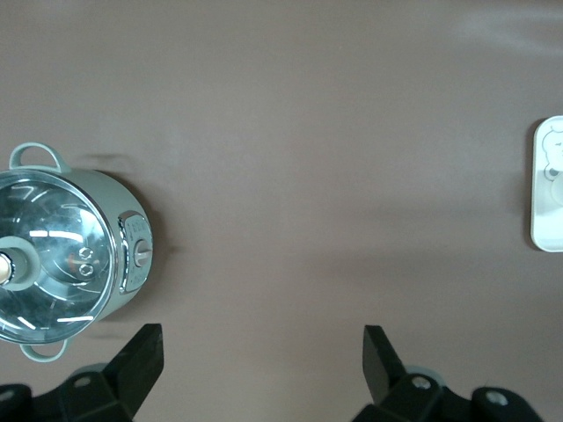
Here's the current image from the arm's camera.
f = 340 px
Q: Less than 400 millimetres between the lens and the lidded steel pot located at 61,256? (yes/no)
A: no
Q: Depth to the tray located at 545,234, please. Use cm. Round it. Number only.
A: 56
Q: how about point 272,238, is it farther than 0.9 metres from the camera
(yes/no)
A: no
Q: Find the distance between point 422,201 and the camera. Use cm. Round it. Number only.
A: 57
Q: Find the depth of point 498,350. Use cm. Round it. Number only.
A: 59
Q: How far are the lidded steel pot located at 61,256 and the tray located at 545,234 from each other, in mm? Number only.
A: 783
